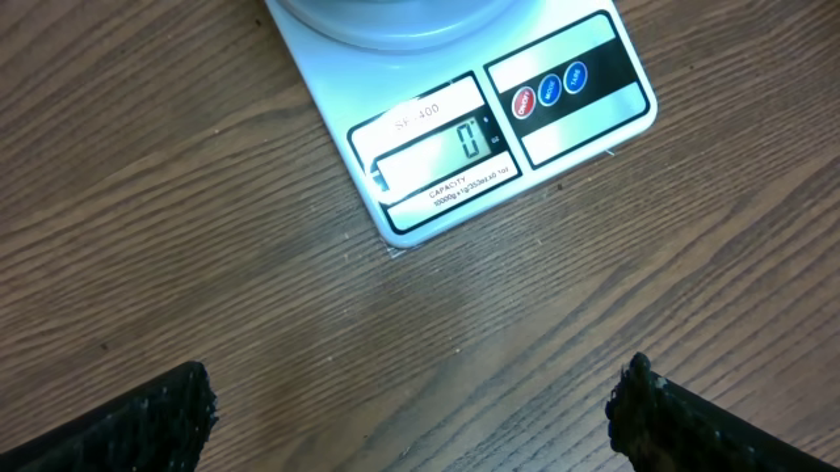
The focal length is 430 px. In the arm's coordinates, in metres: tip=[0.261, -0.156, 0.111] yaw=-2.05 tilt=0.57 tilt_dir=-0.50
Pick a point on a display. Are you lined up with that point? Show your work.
Display: pixel (445, 147)
Spot straight below the gripper: (415, 330)
Gap right in the image ≈ 0.013 m
Gap up in the image ≈ 0.088 m
Image right, in the arm's axes = (cos(yaw), sin(yaw)) = (cos(-2.05), sin(-2.05)) = (-0.461, -0.887)
Image up, in the arm's axes = (-sin(yaw), cos(yaw)) = (0.887, -0.461)
Move = gap right × image right + gap up × image up = 0.013 × (-0.461, -0.887) + 0.088 × (0.887, -0.461) = (0.072, -0.052) m
Goal = tip + move = (0.261, -0.156) + (0.072, -0.052) = (0.333, -0.208) m
Length of the move = √(0.072² + (-0.052)²) = 0.089 m
Lined up (within 0.02 m)? 0.089 ≥ 0.02, so no
